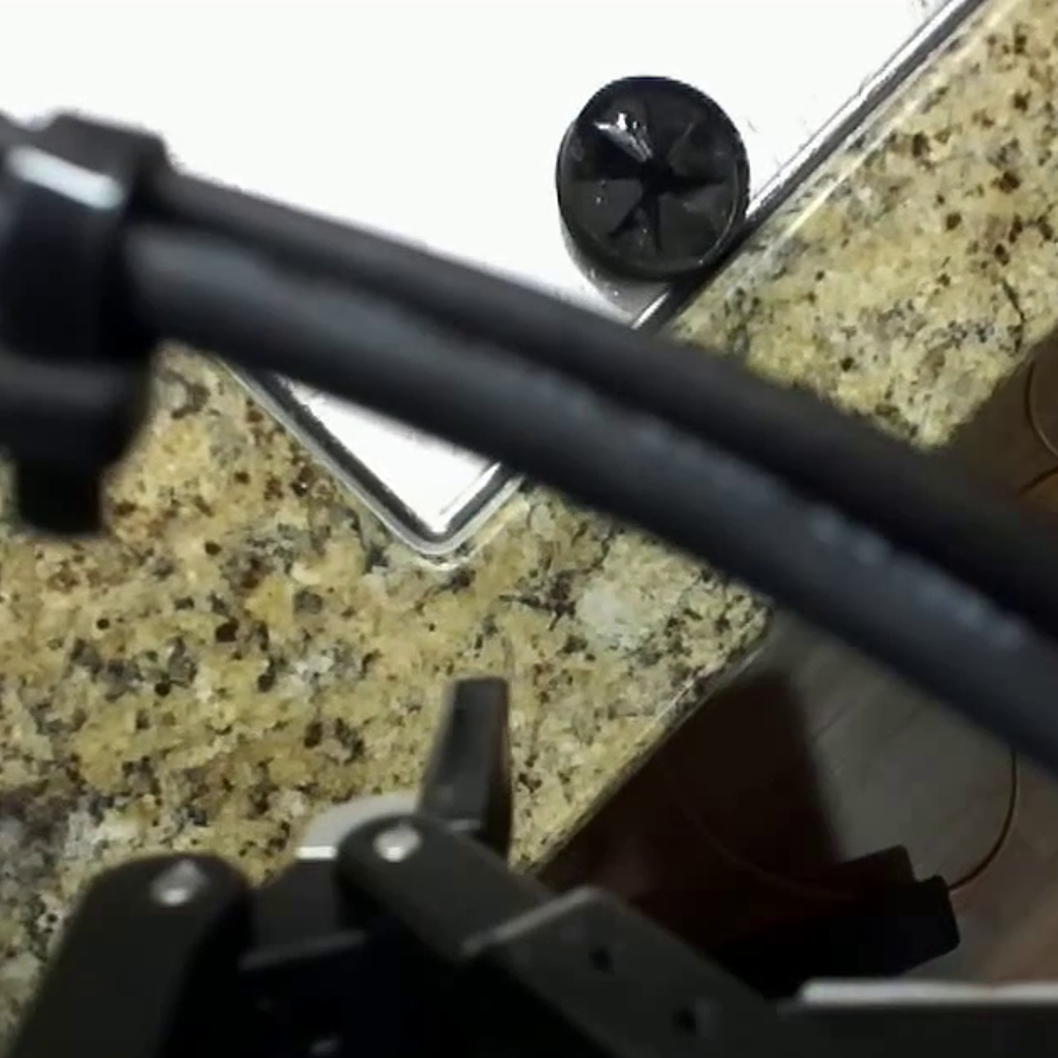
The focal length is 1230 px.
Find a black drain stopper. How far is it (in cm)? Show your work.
Position in the image: (649, 162)
Edge pixels: (651, 78), (651, 278)
Size in pixels = 278 − 78 = 200 px
Actual size ≈ 6.2 cm
Depth = focal length × actual size ÷ size in pixels = 1230 × 6.2 ÷ 200 = 38.1 cm
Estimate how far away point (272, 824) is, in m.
0.396
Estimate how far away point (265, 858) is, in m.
0.396
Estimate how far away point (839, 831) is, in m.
1.338
